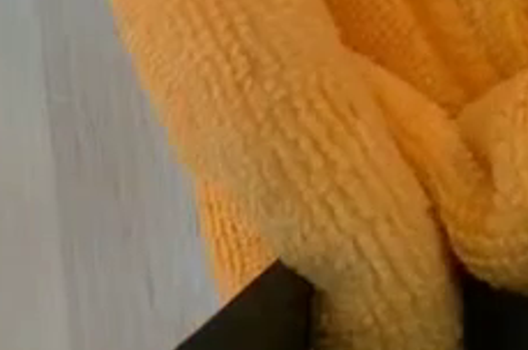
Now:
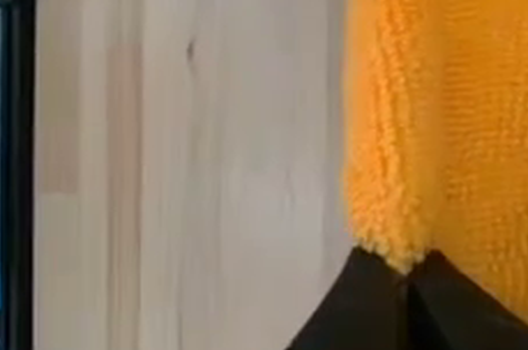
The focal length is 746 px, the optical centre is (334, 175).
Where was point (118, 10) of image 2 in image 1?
out of view
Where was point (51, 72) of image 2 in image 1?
out of view
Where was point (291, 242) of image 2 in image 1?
[31, 304]
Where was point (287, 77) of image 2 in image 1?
[6, 113]
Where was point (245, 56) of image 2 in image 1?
out of view
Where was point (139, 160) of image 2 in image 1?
out of view
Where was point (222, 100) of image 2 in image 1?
out of view
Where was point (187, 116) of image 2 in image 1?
out of view
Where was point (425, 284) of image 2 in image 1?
on the gripper
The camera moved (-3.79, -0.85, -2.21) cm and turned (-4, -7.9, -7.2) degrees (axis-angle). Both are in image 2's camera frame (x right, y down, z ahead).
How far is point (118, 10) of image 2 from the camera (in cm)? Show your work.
Match in image 1: out of view, so can't triangulate
Depth ~ 28.1 cm
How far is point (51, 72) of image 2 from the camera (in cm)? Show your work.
Match in image 1: out of view, so can't triangulate
Depth ~ 32.1 cm
